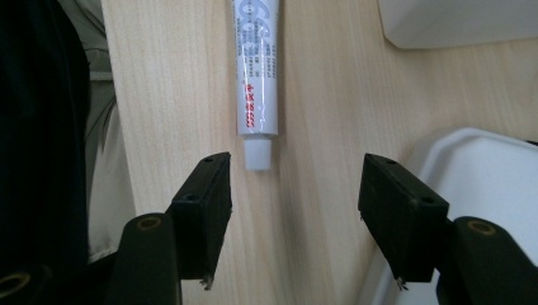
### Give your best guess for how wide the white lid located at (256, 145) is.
0.5 inches

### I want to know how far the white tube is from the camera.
5.5 inches

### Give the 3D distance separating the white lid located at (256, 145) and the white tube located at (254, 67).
1.6 inches

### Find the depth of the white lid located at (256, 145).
5.6 inches

